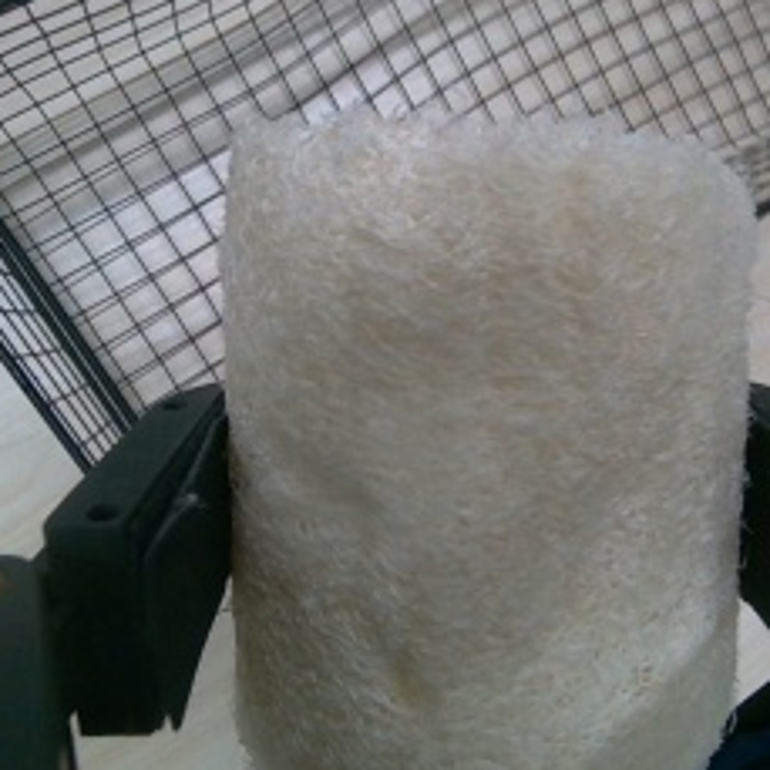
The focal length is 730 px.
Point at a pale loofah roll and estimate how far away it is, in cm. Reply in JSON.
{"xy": [489, 274], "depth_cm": 6.7}
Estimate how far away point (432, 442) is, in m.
0.071
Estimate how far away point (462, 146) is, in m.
0.066
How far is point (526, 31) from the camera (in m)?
0.285
